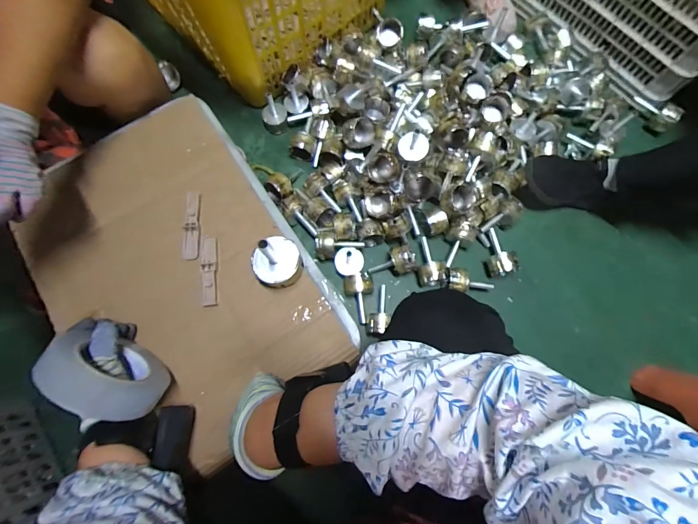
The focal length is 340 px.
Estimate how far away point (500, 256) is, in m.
0.729
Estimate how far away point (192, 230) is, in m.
0.476
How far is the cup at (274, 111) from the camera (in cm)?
83.9
